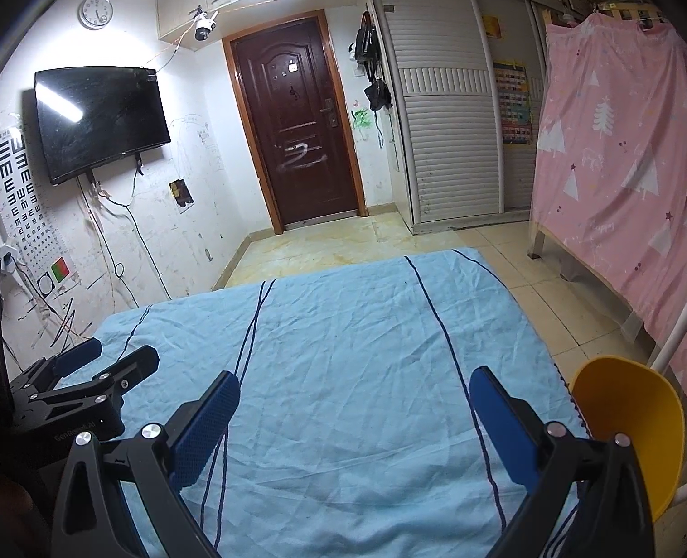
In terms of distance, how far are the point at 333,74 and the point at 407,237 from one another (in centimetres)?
152.6

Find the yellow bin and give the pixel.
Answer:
[631,429]

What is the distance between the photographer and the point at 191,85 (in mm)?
1623

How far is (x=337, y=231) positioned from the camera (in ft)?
7.792

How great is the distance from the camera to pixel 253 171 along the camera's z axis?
2.317 m

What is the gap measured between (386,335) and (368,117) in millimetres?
2366

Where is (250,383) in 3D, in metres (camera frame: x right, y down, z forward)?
(-0.073, 0.081, 0.198)

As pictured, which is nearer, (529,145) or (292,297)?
(292,297)

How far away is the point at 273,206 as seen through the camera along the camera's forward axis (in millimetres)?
2490

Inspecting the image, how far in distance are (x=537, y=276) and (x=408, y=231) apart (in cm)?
105.8

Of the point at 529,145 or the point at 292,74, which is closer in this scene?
the point at 529,145

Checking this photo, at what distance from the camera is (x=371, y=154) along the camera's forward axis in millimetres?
2274

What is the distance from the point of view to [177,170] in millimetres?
1522

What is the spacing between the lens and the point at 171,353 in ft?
0.806

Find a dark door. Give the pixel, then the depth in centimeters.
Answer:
(301,134), 220.7 centimeters

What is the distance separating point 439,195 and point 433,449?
199.2cm

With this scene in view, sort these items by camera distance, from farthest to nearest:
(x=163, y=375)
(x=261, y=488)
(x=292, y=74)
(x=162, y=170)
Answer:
(x=292, y=74)
(x=162, y=170)
(x=163, y=375)
(x=261, y=488)

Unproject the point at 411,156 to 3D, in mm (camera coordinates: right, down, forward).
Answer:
(452, -834, 1724)

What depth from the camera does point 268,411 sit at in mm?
174

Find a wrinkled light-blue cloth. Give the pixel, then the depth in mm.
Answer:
(350,371), 192 mm
